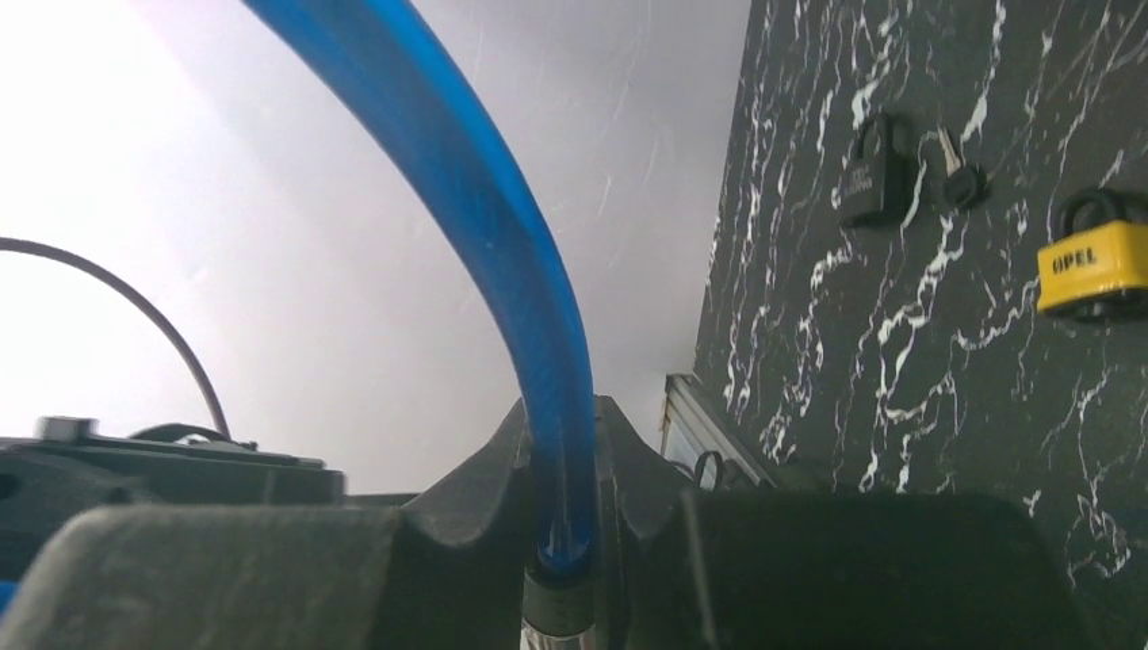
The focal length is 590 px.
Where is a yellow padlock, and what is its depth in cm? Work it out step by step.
Pixel: (1094, 263)
Opposite edges: (1092, 190), (1092, 320)
Size in pixels = 320 - 190 = 130 px
Real size ≈ 6.8 cm
Distance = focal length * real size / size in pixels = 590 * 6.8 / 130 = 30.9 cm
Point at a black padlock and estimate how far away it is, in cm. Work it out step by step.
Pixel: (875, 182)
Opposite edges: (845, 169), (906, 169)
Size in pixels = 906 - 845 = 61 px
Real size ≈ 4.5 cm
Distance = focal length * real size / size in pixels = 590 * 4.5 / 61 = 43.5 cm
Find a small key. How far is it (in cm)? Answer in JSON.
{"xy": [963, 188], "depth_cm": 38.8}
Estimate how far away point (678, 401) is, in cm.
89.0
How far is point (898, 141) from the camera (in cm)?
45.3
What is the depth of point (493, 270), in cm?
8.0
